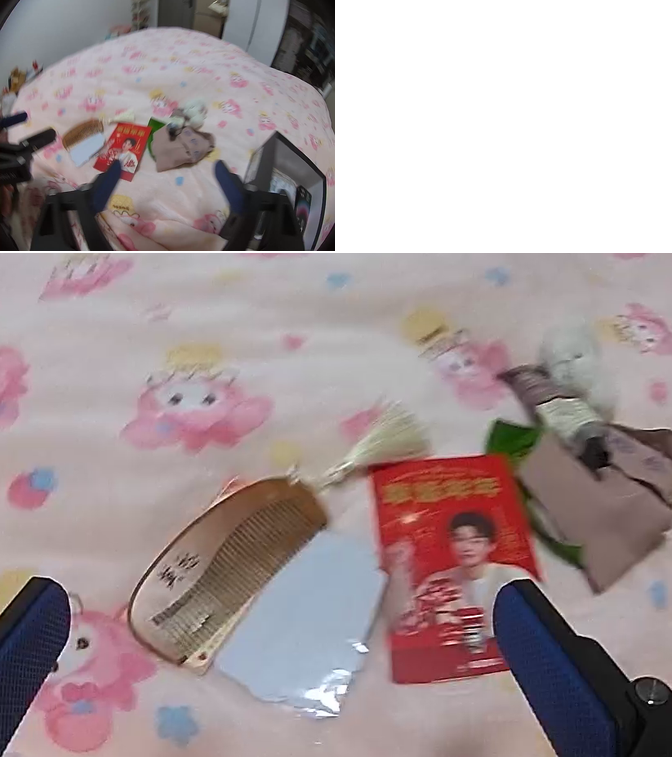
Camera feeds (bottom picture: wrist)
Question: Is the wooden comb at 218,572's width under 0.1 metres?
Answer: yep

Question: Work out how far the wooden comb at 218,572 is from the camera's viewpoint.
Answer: 0.251 metres

